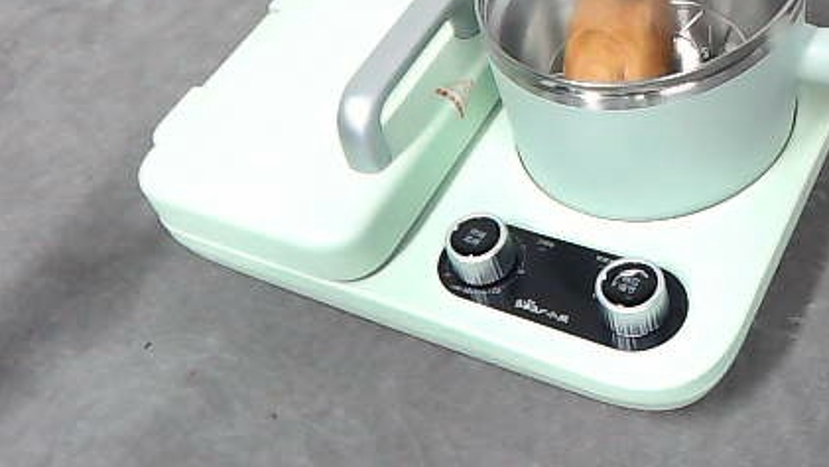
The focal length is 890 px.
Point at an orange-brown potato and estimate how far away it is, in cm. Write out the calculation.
Pixel: (623, 18)
Endpoints: (570, 28), (674, 28)
Apparent size = 674 − 570 = 104 px
Physical size ≈ 5.1 cm
Depth = focal length × physical size / apparent size = 890 × 5.1 / 104 = 43.6 cm
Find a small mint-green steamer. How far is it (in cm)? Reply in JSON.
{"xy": [648, 150], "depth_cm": 41.4}
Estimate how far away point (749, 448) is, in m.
0.433
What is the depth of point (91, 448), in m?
0.514
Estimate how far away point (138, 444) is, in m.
0.509
